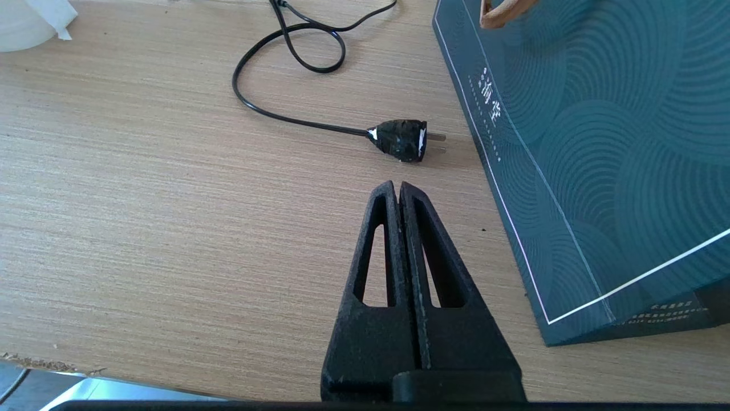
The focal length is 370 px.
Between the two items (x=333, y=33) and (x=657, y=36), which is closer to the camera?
(x=657, y=36)

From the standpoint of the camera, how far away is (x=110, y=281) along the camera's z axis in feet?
0.70

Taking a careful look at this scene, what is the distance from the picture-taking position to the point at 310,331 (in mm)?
204

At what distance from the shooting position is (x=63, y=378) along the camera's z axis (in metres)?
0.19

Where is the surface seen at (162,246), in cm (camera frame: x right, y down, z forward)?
(-12.6, 2.4, 22.5)

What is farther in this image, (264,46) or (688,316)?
(264,46)

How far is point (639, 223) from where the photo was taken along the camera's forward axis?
5.55 inches

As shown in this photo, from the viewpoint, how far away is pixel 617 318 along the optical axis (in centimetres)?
15.7

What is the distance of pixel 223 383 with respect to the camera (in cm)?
18.8

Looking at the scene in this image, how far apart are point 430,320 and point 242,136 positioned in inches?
9.27

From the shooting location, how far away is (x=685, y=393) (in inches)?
7.82

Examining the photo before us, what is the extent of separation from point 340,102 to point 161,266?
0.577 ft

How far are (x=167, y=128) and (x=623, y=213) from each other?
29.0 cm

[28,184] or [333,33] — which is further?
[333,33]

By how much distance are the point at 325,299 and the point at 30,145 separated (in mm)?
241

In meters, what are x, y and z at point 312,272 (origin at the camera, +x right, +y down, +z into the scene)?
(-0.033, 0.039, 0.222)

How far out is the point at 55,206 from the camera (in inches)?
9.27

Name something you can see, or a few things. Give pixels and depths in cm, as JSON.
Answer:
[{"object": "black lamp plug", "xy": [400, 140], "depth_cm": 25.2}, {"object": "dark teal bag", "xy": [599, 143], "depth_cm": 15.6}]
